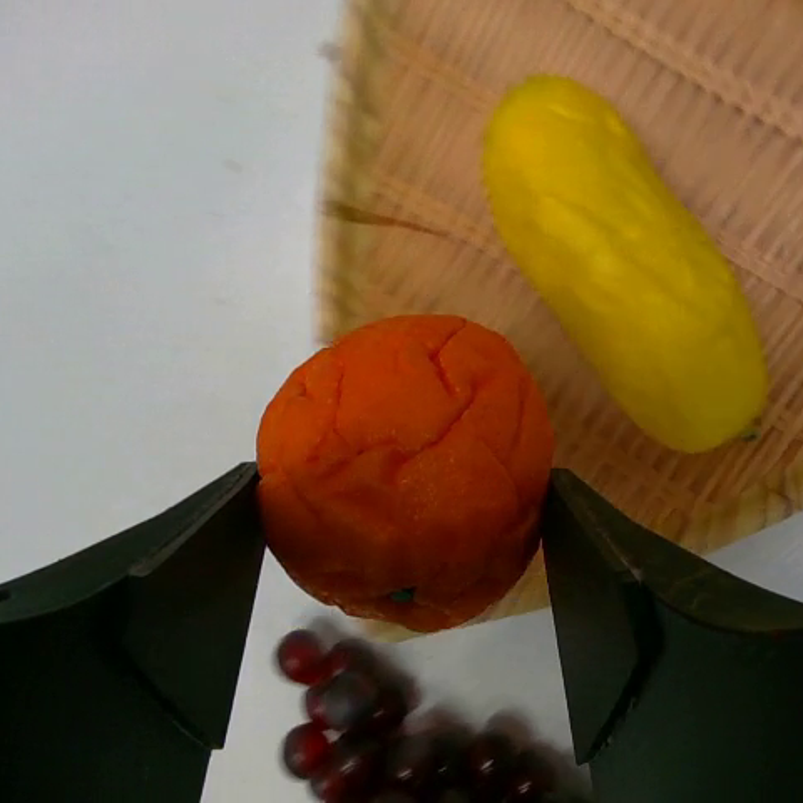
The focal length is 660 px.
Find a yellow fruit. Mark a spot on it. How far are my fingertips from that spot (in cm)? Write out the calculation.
Where the fingertips would meet: pixel (402, 483), depth ≈ 14.9 cm
Yellow fruit: pixel (624, 255), depth ≈ 17.8 cm
Ahead = object depth - fingertip depth = 17.8 - 14.9 = 2.9 cm
Right of the fingertips ≈ 5.9 cm
Down from the fingertips ≈ -5.9 cm
Distance = sqrt(ahead^2 + right^2 + down^2) = sqrt(2.9^2 + 5.9^2 + (-5.9)^2) = 8.8 cm
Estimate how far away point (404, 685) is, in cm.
27.5
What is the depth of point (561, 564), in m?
0.13
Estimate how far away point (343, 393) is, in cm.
12.2
